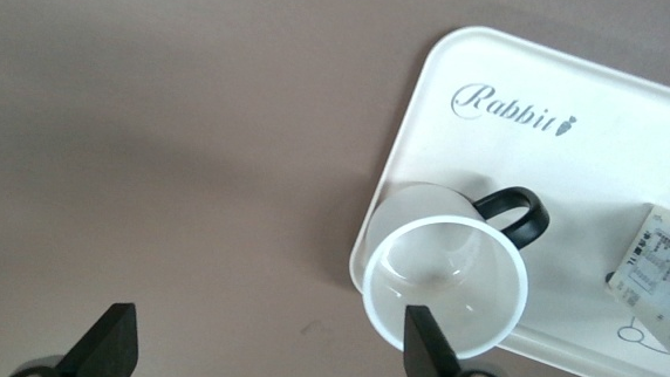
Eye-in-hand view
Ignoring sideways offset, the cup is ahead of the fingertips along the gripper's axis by 185 mm.
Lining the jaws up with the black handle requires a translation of 146 mm to the right and 14 mm up.
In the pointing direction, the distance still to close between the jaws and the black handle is 101 mm.
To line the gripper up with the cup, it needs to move 119 mm to the right.
